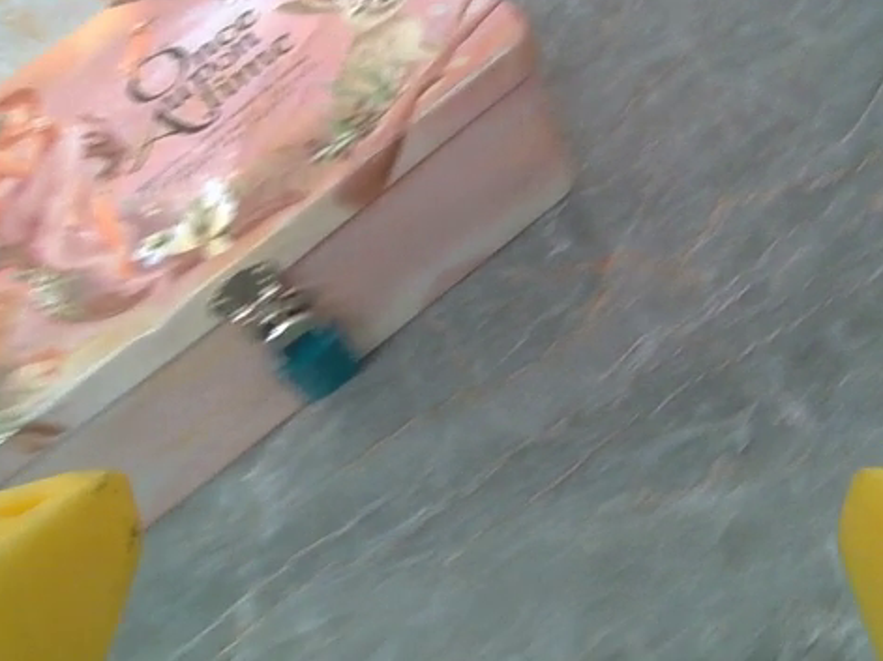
If you were moving the clasp instead, would you move it right or left, as the camera sees it, to put it dead centre? -> right
With x growing to the right, is centre_x minus the clasp's x greater than zero? -> yes
Where would the pink box at (216, 197) land, bottom or top, once the image is given a quarter-turn clockwise? -> top
Suppose the left side of the image were blacked out. Would the part of the pink box at (216, 197) be hidden? -> yes
